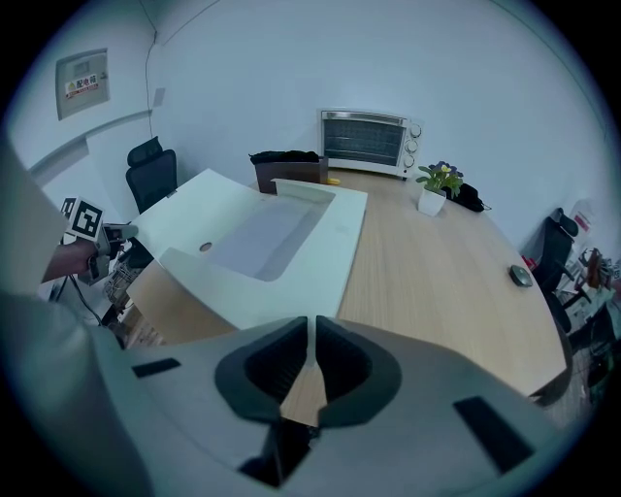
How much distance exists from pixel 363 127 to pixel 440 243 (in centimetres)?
50.8

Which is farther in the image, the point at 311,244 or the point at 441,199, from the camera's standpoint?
the point at 441,199

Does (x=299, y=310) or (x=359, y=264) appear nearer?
(x=299, y=310)

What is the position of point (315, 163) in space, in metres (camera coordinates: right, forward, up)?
(0.018, 0.348, 0.214)

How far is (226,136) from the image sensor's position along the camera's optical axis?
2.791ft

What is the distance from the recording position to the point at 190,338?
139mm

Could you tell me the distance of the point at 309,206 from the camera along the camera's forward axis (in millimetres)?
352

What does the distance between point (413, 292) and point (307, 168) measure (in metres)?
0.364

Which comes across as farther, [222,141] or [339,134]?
[222,141]

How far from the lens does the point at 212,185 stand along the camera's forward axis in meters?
0.358

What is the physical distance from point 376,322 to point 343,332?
106mm

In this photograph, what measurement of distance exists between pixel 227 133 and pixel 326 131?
82.6 cm

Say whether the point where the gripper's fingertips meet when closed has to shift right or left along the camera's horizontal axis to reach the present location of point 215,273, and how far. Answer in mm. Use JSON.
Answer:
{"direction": "left", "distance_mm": 94}

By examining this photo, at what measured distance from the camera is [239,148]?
35.46 inches

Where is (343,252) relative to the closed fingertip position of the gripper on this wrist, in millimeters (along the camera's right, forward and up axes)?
(46, 52, 46)

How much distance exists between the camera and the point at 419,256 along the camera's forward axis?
0.230 metres

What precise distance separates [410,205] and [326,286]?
41.5 centimetres

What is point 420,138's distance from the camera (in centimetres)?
40.4

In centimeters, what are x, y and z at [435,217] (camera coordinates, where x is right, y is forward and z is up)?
(35.3, 33.1, 8.0)

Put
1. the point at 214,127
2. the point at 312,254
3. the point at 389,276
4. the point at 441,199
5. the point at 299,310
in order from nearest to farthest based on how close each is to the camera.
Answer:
the point at 299,310
the point at 312,254
the point at 389,276
the point at 441,199
the point at 214,127

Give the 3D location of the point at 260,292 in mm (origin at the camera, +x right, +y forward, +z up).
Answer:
(-46, 133, -44)

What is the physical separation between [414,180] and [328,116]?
1.619 feet

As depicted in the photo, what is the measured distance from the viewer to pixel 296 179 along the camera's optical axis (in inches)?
15.22

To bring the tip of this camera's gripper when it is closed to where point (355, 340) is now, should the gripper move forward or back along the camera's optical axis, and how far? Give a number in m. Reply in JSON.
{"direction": "back", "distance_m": 0.038}

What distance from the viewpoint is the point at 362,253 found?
0.240m

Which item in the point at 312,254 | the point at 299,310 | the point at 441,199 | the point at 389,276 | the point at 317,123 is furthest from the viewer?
the point at 317,123

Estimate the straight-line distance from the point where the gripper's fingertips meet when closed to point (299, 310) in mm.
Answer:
18
